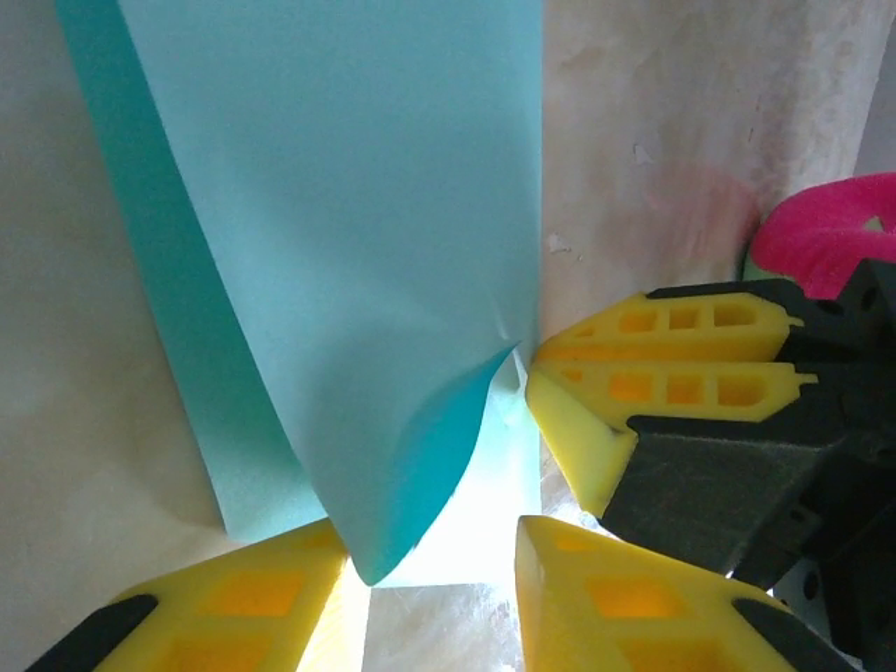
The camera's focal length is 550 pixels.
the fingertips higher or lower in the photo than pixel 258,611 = higher
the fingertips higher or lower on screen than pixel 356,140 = lower
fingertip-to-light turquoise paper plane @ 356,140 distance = 7.0 cm
